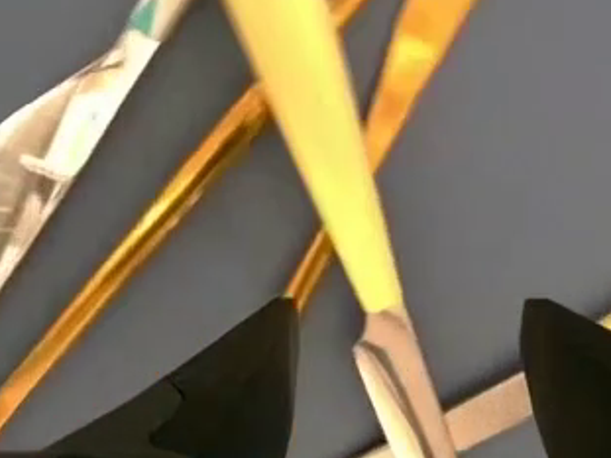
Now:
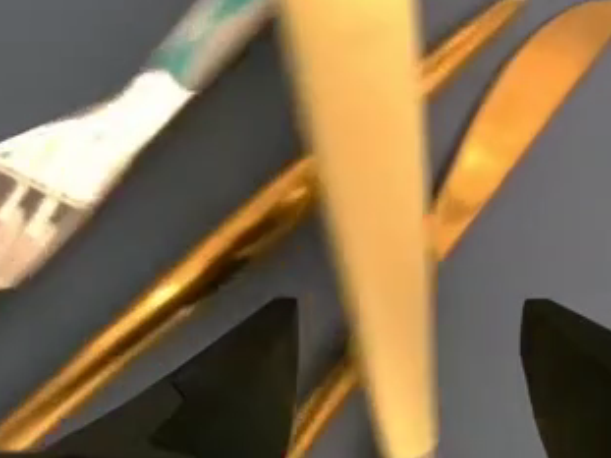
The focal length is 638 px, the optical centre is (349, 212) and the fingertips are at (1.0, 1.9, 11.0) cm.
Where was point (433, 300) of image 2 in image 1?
[379, 196]
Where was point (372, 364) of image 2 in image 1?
[339, 248]
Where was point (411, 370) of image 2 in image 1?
[372, 253]
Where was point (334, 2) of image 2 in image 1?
out of view
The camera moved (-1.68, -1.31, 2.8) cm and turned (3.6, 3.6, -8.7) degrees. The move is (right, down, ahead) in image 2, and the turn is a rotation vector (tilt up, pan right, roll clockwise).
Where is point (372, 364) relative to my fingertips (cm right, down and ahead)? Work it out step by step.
In image 1: (339, 248)
Lens distortion: small
Without the rotation = (339, 248) rotated by (-3.6, -3.6, 8.7) degrees = (290, 283)
Shift in x = 290 - 372 = -82 px
Pixels from centre = 290 - 349 = -59 px
Depth = (focal length * move right - pixels from centre * move ahead) / shift = (638 * (-1.68) - (-59) * 2.8) / (-82) = (-1071.84 - (-165.2)) / (-82) = -906.64 / (-82) = 11.1 cm
Right of the camera = (x - centre x) * depth / focal length = (372 - 349) * 11.1 / 638 = 0.4 cm
Down from the camera = (y - centre y) * depth / focal length = (364 - 212) * 11.1 / 638 = 2.6 cm
From the fingertips = (right, down, depth) - fingertips = (0.4, 2.6, 11.1) - (1.0, 1.9, 11.0) = (-0.6, 0.7, 0.1) cm
Between the fingers? yes
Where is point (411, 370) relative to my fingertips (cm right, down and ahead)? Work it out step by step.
In image 1: (372, 253)
Lens distortion: small
Without the rotation = (372, 253) rotated by (-3.6, -3.6, 8.7) degrees = (322, 293)
Shift in x = 322 - 411 = -89 px
Pixels from centre = 322 - 349 = -27 px
Depth = (focal length * move right - pixels from centre * move ahead) / shift = (638 * (-1.68) - (-27) * 2.8) / (-89) = (-1071.84 - (-75.6)) / (-89) = -996.24 / (-89) = 11.2 cm
Right of the camera = (x - centre x) * depth / focal length = (411 - 349) * 11.2 / 638 = 1.1 cm
Down from the camera = (y - centre y) * depth / focal length = (370 - 212) * 11.2 / 638 = 2.8 cm
From the fingertips = (right, down, depth) - fingertips = (1.1, 2.8, 11.2) - (1.0, 1.9, 11.0) = (0.1, 0.9, 0.2) cm
Between the fingers? yes
